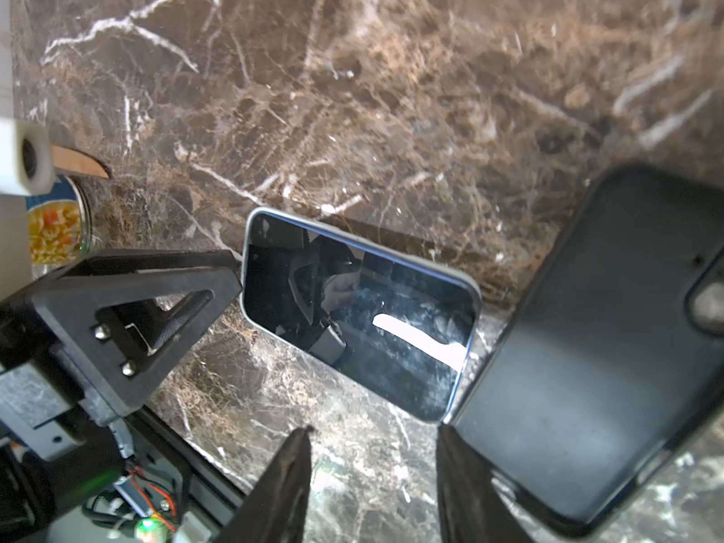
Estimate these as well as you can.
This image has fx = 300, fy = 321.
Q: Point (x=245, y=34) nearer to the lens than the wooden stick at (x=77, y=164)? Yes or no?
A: Yes.
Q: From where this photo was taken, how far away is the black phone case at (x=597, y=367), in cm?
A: 12.6
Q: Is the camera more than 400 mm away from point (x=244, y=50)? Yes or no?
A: No.
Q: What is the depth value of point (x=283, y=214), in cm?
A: 18.5
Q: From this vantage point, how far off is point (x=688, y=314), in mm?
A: 110
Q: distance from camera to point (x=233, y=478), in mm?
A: 258
